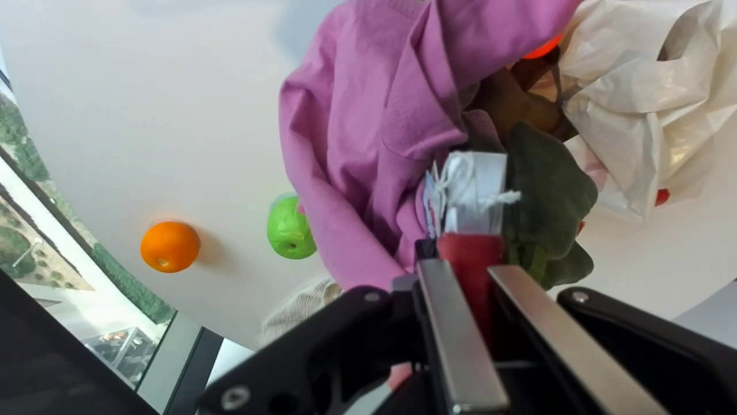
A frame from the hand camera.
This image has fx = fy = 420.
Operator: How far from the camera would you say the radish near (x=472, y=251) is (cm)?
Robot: Somewhere near 13.7 cm.
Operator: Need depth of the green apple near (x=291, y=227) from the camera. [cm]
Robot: That's 53.0 cm.
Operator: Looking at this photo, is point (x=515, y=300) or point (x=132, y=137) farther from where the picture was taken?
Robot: Point (x=132, y=137) sits farther back.
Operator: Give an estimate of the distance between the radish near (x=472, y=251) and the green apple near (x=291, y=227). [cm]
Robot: 41.5 cm
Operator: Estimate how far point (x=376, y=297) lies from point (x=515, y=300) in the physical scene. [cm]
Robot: About 3.7 cm, straight-line.
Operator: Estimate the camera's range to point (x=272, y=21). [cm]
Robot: The camera is 43.4 cm from point (x=272, y=21).
